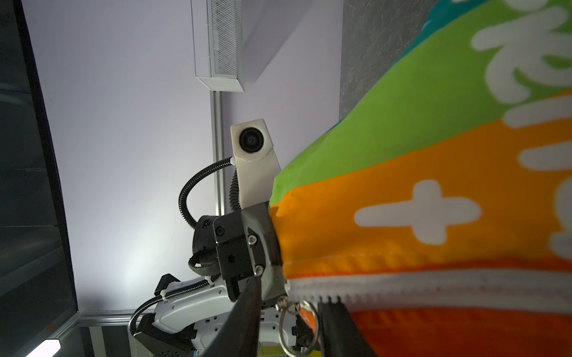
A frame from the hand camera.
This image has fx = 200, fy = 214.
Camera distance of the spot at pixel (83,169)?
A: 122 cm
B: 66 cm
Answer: B: 66 cm
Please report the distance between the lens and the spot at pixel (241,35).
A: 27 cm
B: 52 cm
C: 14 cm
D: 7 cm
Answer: B: 52 cm
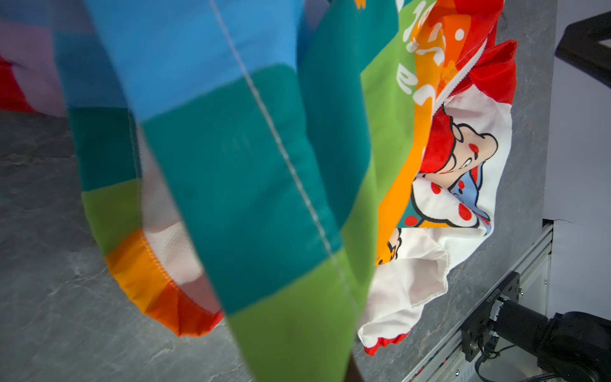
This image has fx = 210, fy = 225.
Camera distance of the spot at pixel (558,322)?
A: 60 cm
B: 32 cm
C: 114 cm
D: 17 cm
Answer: B: 32 cm
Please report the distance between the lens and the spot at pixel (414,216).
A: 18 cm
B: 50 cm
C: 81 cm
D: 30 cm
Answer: A: 18 cm
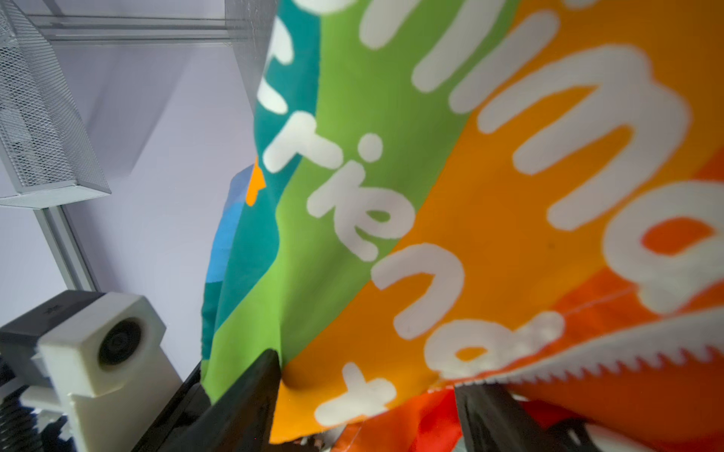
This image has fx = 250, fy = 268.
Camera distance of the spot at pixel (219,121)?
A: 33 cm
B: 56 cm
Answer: B: 56 cm
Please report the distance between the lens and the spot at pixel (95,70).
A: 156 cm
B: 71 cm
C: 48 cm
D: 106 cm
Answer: C: 48 cm
